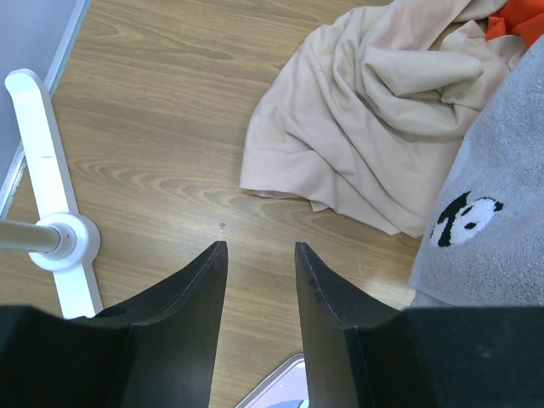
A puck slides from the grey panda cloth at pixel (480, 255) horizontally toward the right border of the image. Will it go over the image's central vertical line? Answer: No.
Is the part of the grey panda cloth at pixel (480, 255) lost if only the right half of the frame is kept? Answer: No.
